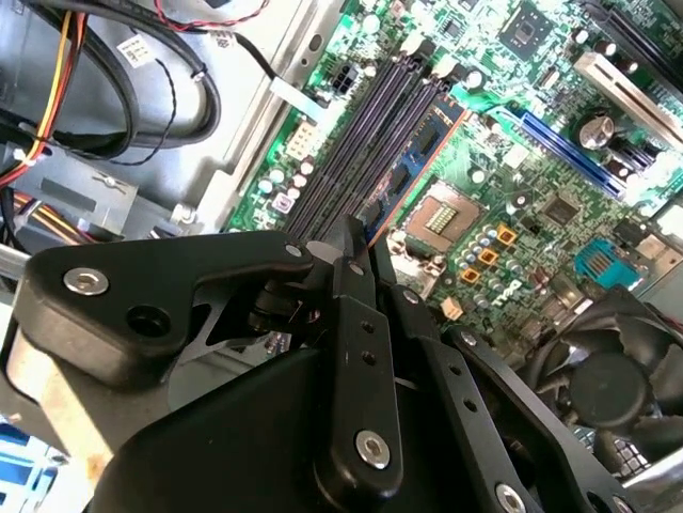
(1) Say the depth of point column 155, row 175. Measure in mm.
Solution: Roughly 271 millimeters
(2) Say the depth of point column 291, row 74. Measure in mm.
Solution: Roughly 241 millimeters
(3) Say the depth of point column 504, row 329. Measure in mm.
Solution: Roughly 335 millimeters
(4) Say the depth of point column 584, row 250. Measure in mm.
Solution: Roughly 299 millimeters
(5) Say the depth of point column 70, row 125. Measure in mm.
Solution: Roughly 247 millimeters
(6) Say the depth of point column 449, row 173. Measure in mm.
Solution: Roughly 266 millimeters
